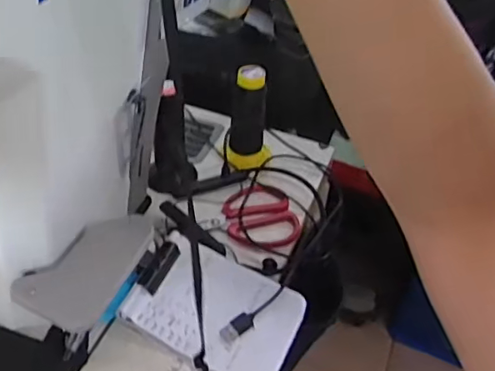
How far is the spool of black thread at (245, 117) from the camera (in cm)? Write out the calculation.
Edge pixels: (243, 65), (249, 169)
Actual size ≈ 12.2 cm
Size in the image = √((249 − 243)² + (169 − 65)²) = 104 px
Focal length ≈ 530 px
Distance from the camera = focal length × actual size ÷ size in the image = 530 × 12.2 ÷ 104 = 62.2 cm
